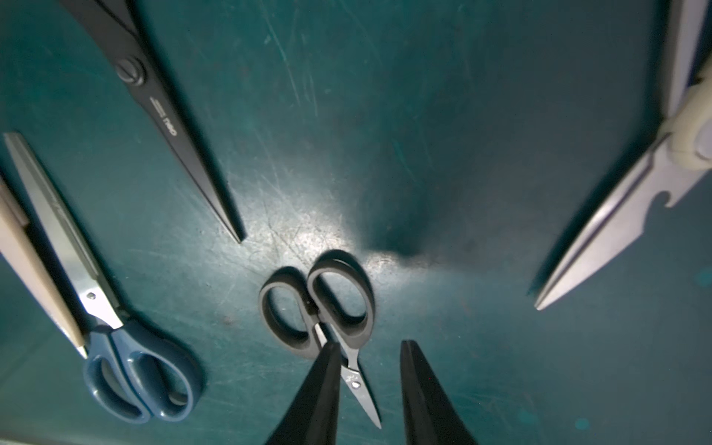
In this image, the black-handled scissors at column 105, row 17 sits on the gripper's left.
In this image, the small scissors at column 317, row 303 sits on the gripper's left.
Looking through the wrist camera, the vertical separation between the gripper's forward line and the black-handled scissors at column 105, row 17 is 4in up.
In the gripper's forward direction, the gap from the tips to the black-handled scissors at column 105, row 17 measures 2in.
